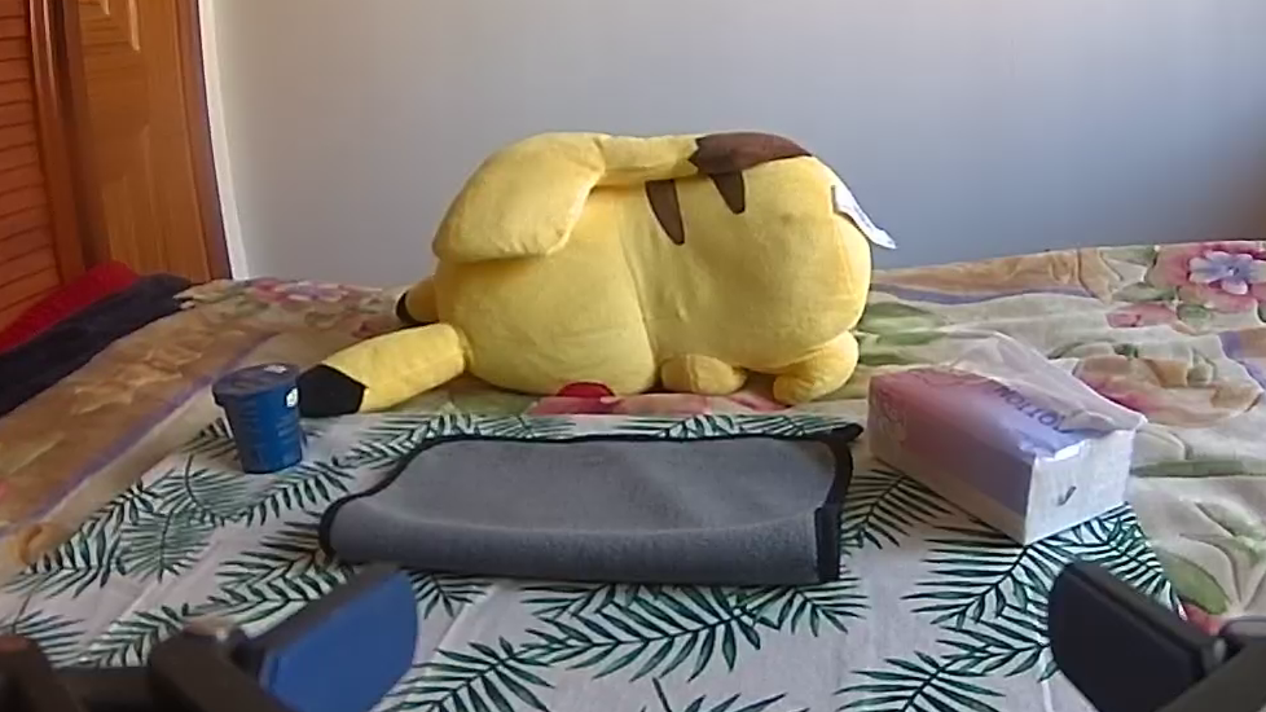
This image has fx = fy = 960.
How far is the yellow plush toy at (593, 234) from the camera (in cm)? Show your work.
Real size ≈ 20.8 cm
Edge pixels: (591, 135), (597, 382)
Apparent size = √((597 − 591)² + (382 − 135)²) = 247 px
Distance from the camera = focal length × real size / apparent size = 960 × 20.8 / 247 = 80.8 cm
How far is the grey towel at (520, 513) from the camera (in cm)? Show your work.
Real size ≈ 29.2 cm
Edge pixels: (323, 520), (841, 504)
Apparent size = √((841 − 323)² + (520 − 504)²) = 518 px
Distance from the camera = focal length × real size / apparent size = 960 × 29.2 / 518 = 54.1 cm
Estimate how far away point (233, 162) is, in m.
1.884
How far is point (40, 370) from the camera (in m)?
0.750
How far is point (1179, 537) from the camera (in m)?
0.505
